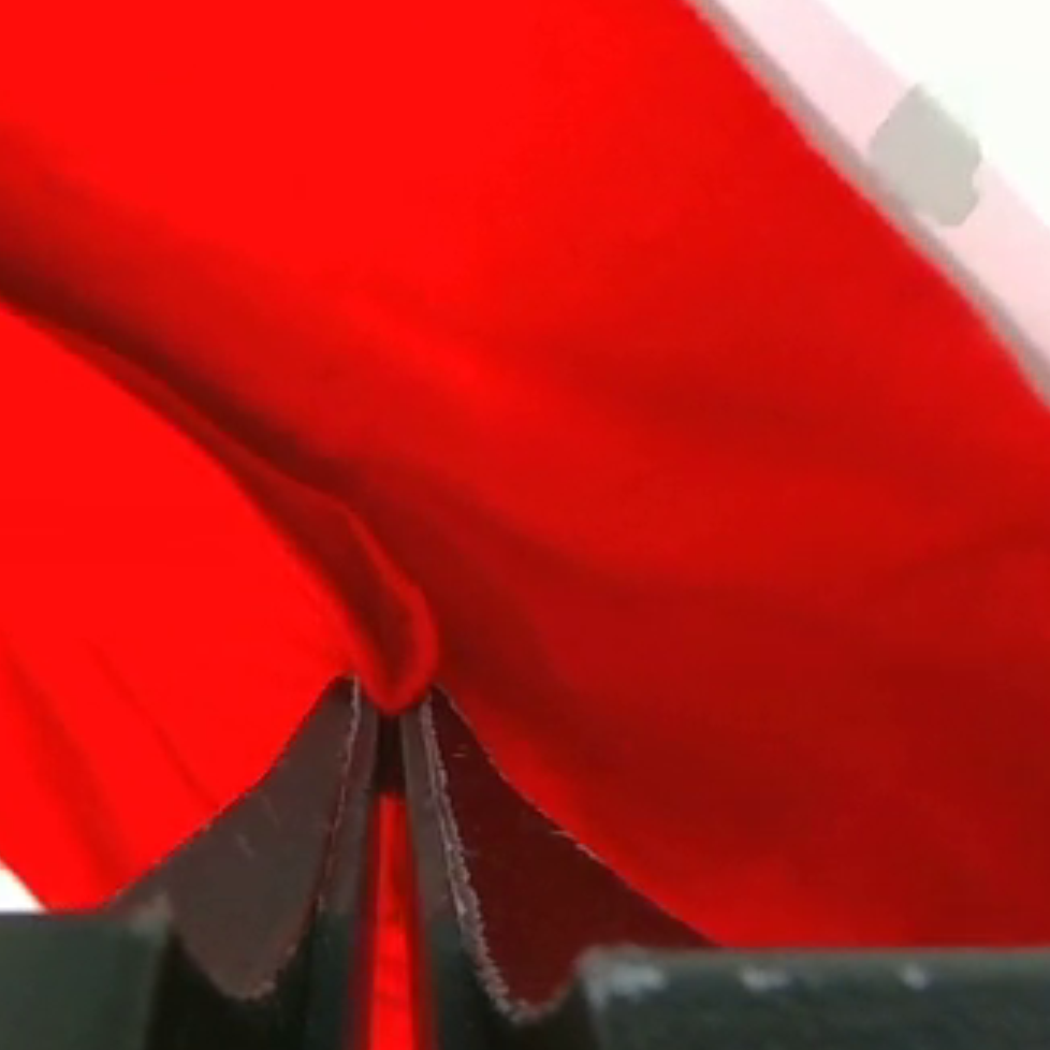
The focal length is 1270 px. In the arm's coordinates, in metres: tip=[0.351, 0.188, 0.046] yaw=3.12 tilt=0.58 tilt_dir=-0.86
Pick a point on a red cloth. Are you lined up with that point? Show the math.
Red cloth: at (156, 243)
Where the gripper would land: (463, 614)
Error right in the image ≈ -0.046 m
Error up in the image ≈ 0.044 m
Image right, in the arm's axes = (cos(yaw), sin(yaw)) = (cos(3.12), sin(3.12)) = (-1.000, 0.022)
Image up, in the arm's axes = (-sin(yaw), cos(yaw)) = (-0.022, -1.000)
Move = error right × image right + error up × image up = -0.046 × (-1.000, 0.022) + 0.044 × (-0.022, -1.000) = (0.045, -0.045) m
New position = tip + move = (0.351, 0.188) + (0.045, -0.045) = (0.396, 0.143) m
Distance to move = √(0.045² + (-0.045)²) = 0.064 m
Lined up (within 0.02 m)? 0.064 ≥ 0.02, so no
